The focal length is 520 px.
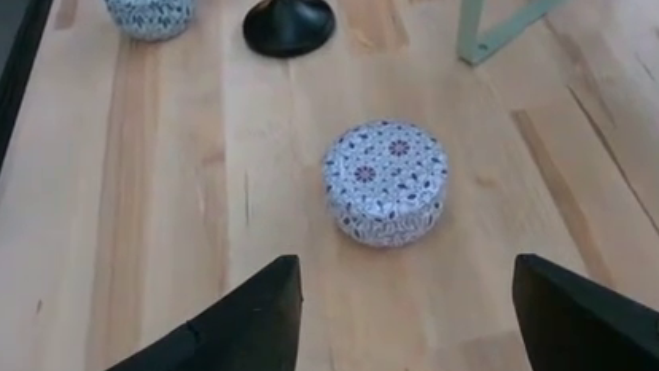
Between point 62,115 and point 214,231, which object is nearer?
point 214,231

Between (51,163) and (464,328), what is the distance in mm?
269

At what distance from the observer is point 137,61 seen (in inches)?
15.44

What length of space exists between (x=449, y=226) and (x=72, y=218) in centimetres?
21.5

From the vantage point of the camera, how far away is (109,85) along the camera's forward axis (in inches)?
14.92

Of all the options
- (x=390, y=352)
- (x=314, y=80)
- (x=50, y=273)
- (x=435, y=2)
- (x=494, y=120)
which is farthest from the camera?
(x=435, y=2)

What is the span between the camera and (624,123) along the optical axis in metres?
0.30

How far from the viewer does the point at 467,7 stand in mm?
316

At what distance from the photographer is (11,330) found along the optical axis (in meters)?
0.27

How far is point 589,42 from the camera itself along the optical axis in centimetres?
34.8

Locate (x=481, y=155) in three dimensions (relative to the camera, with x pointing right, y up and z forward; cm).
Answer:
(9.0, 1.8, 30.1)

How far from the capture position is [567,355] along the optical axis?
0.08m

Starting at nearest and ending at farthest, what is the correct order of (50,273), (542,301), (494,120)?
(542,301), (50,273), (494,120)

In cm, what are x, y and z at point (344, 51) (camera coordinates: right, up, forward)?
(1.2, 9.5, 37.1)

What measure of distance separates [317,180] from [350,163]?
0.172 ft

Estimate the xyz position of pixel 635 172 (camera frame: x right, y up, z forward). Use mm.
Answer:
(173, 7, 280)

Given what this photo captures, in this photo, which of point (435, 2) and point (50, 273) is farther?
point (435, 2)

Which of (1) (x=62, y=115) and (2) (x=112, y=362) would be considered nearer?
(2) (x=112, y=362)

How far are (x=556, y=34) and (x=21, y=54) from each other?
1.302ft

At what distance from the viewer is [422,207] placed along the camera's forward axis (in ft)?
0.79

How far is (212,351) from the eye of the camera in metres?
0.07

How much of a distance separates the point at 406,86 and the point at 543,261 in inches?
10.15

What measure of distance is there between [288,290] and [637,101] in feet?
1.00
